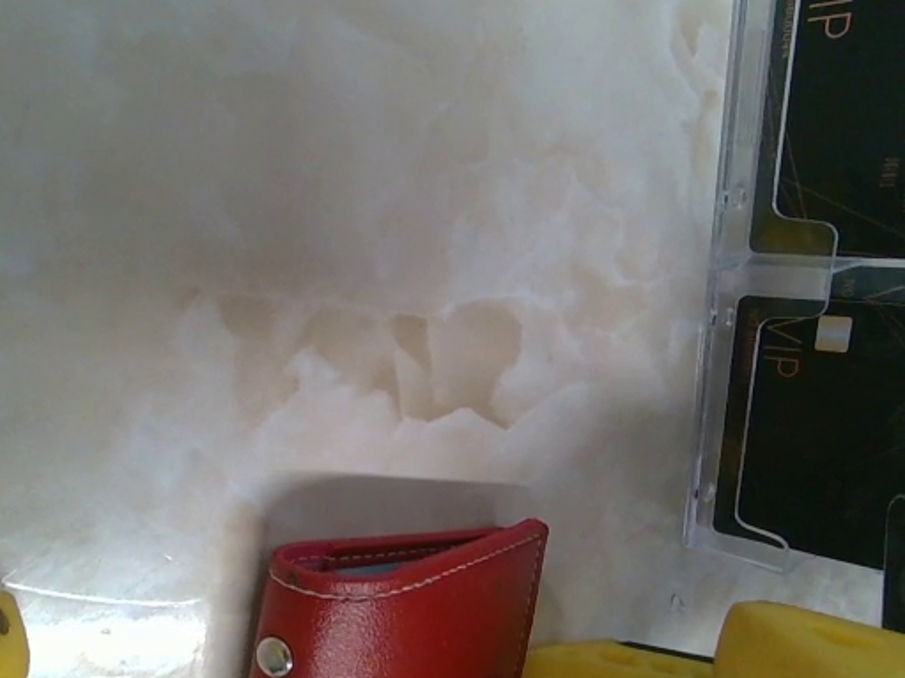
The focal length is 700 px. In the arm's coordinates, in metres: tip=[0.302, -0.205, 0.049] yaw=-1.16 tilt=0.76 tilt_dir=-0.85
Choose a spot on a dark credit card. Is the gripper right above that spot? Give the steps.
Dark credit card: pixel (835, 432)
Where the gripper would land: (234, 540)
Gap right in the image: about 0.187 m
Gap up in the image: about -0.011 m (measured in the arm's xy plane; from this camera angle, the point appears above the landing spot)
Image right, in the arm's axes = (cos(yaw), sin(yaw)) = (cos(-1.16), sin(-1.16)) = (0.399, -0.917)
Image up, in the arm's axes = (-sin(yaw), cos(yaw)) = (0.917, 0.399)
Move = gap right * image right + gap up * image up = 0.187 * (0.399, -0.917) + (-0.011) * (0.917, 0.399) = (0.065, -0.176) m
New position = tip + move = (0.302, -0.205) + (0.065, -0.176) = (0.367, -0.381) m
Distance to move = sqrt(0.065^2 + (-0.176)^2) = 0.188 m
Lined up (within 0.02 m)? 0.188 >= 0.02, so no
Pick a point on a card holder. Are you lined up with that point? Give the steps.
Card holder: pixel (390, 638)
Where the gripper would land: (234, 540)
Gap right in the image: about 0.019 m
Gap up in the image: about -0.017 m
Image right, in the arm's axes = (cos(yaw), sin(yaw)) = (cos(-1.16), sin(-1.16)) = (0.399, -0.917)
Image up, in the arm's axes = (-sin(yaw), cos(yaw)) = (0.917, 0.399)
Move = gap right * image right + gap up * image up = 0.019 * (0.399, -0.917) + (-0.017) * (0.917, 0.399) = (-0.008, -0.024) m
New position = tip + move = (0.302, -0.205) + (-0.008, -0.024) = (0.294, -0.229) m
Distance to move = sqrt((-0.008)^2 + (-0.024)^2) = 0.025 m
Lined up (within 0.02 m)? 0.025 >= 0.02, so no
